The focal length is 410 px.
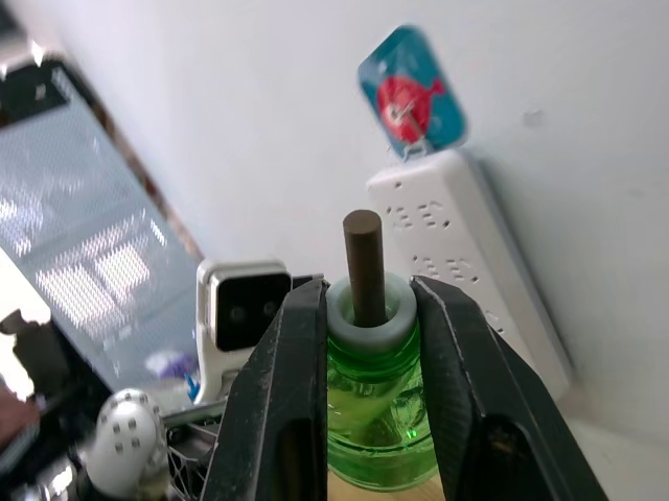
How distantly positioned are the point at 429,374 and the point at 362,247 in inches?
1.12

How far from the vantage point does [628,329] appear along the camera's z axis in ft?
0.76

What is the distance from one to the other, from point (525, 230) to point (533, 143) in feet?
0.18

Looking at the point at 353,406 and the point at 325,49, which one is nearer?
the point at 353,406

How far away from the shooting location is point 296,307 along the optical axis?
81 millimetres

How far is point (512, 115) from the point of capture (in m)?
0.21

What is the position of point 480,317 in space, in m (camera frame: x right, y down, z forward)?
(0.027, 0.013, 0.075)

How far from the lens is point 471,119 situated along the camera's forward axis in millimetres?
233

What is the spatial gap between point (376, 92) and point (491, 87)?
0.279 ft

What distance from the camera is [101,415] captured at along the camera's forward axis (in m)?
0.27

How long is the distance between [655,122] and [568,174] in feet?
0.15

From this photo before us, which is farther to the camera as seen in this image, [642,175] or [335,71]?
[335,71]

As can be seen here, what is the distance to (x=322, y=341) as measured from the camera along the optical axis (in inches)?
2.87

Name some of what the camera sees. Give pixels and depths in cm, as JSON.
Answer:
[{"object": "wick", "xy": [364, 266], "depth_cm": 8.2}]

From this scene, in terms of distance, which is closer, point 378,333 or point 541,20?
point 378,333

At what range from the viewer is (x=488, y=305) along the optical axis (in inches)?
10.24

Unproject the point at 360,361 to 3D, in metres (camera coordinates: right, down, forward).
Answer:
(0.006, 0.024, 0.088)

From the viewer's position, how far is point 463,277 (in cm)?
26.4
